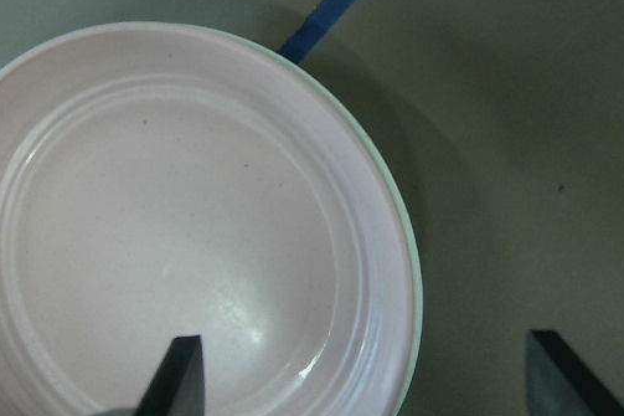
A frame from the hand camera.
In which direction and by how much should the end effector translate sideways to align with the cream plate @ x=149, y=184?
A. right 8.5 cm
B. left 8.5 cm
B
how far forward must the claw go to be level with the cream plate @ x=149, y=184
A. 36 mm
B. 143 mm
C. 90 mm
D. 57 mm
C
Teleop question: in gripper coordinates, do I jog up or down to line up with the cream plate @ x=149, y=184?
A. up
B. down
A
